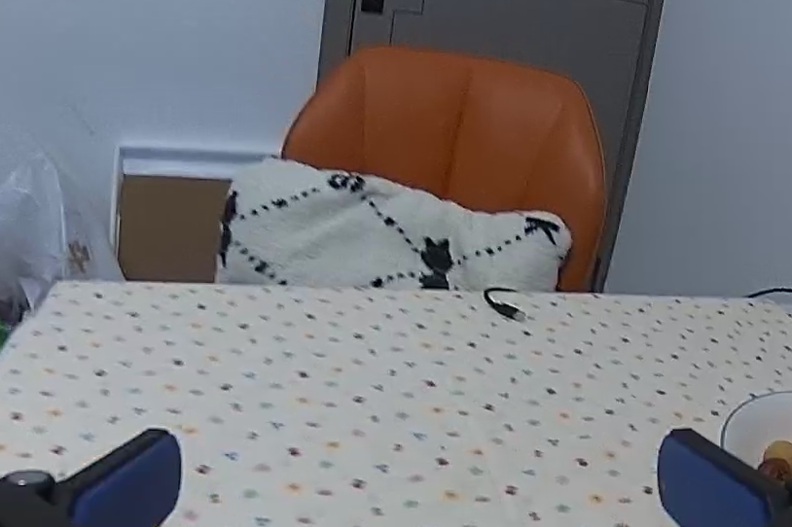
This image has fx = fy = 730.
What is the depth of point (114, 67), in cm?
164.0
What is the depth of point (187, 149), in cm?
176.3
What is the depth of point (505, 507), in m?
0.401
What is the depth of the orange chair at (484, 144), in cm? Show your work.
Real span ≈ 46.3 cm
Endpoints: (330, 72), (606, 202)
Span in the image = √((606 − 330)² + (202 − 72)²) = 305 px
Distance from the camera = focal length × real span ÷ span in the image = 730 × 46.3 ÷ 305 = 110.8 cm
